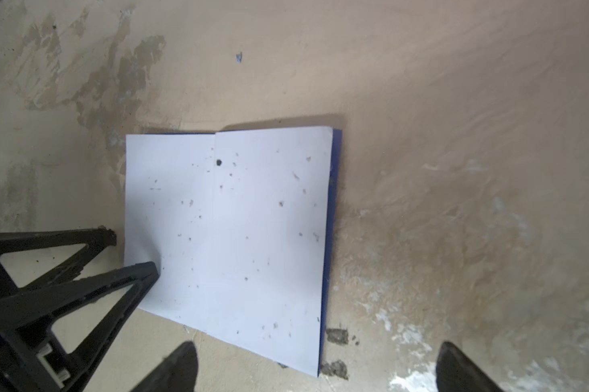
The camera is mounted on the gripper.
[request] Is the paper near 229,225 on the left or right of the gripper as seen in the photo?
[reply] left
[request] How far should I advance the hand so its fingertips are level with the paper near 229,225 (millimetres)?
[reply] 95 millimetres
